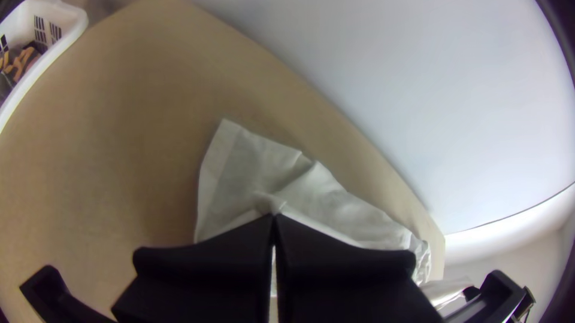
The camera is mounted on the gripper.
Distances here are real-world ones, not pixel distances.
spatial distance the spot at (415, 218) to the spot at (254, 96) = 512 mm.
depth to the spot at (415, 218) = 451 mm.
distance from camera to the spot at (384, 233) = 322 mm.
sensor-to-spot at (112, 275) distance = 119 mm.
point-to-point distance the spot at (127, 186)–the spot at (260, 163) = 137 mm.
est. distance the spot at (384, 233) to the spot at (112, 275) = 397 mm.
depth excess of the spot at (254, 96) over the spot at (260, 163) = 46 mm.
